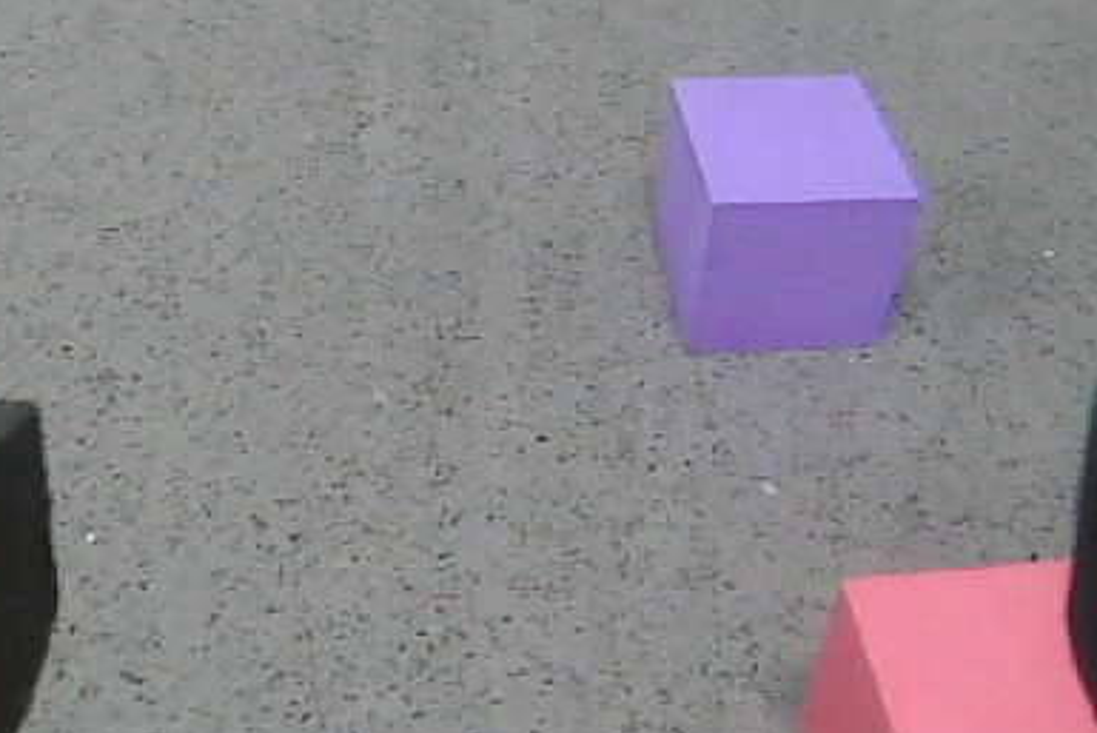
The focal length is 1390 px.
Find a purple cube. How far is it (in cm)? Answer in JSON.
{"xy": [784, 198], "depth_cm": 38.7}
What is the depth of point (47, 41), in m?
0.53
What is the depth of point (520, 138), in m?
0.50
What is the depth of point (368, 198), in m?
0.47
